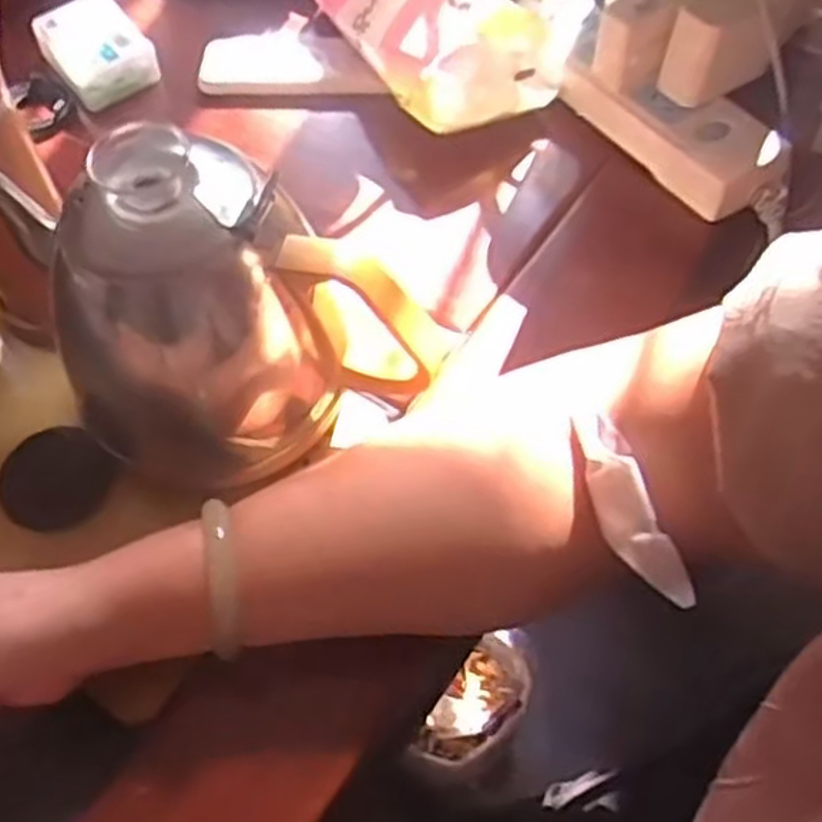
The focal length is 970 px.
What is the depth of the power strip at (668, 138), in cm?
55.9
